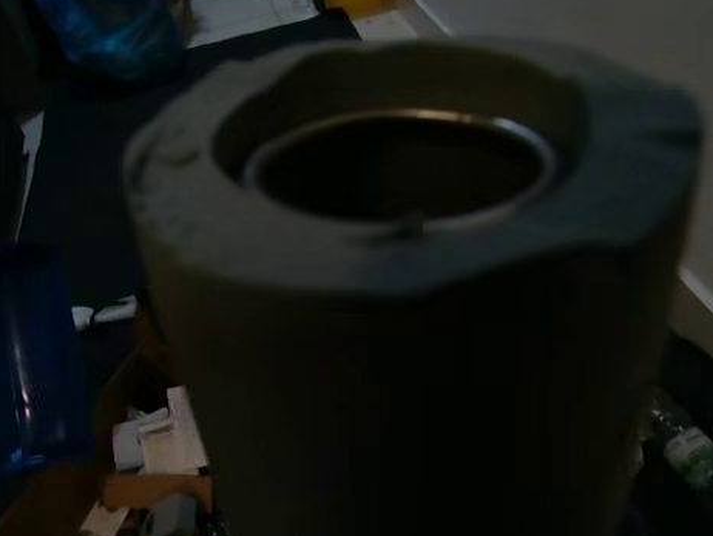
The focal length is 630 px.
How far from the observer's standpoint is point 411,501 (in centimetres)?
8.8

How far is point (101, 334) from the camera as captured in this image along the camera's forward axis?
903 mm

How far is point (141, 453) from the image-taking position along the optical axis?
631 mm

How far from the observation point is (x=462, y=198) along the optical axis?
72 millimetres

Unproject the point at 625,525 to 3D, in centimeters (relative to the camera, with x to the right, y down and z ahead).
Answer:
(26.7, 25.6, 65.1)

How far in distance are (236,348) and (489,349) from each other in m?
0.026

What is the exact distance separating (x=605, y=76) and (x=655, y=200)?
0.52 inches

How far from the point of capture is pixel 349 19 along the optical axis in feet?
4.960

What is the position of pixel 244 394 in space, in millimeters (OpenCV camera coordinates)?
(-14, 16, 78)

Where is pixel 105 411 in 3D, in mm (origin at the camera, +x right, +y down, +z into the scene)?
(-278, 160, 692)

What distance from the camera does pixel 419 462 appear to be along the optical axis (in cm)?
8.3

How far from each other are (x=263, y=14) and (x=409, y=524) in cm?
167.5

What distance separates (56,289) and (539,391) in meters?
0.627

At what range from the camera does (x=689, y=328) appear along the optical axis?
31.16 inches

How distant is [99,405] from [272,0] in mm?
1298

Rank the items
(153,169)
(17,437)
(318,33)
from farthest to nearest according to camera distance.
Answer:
(318,33)
(17,437)
(153,169)

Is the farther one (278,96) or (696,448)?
(696,448)

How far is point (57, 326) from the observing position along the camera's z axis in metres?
0.611

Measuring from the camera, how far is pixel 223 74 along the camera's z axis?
69 mm

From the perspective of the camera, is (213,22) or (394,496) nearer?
(394,496)

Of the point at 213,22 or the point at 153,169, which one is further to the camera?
the point at 213,22

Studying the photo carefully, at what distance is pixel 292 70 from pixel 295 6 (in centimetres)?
167.3

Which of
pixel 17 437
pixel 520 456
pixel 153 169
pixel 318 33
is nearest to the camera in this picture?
pixel 153 169
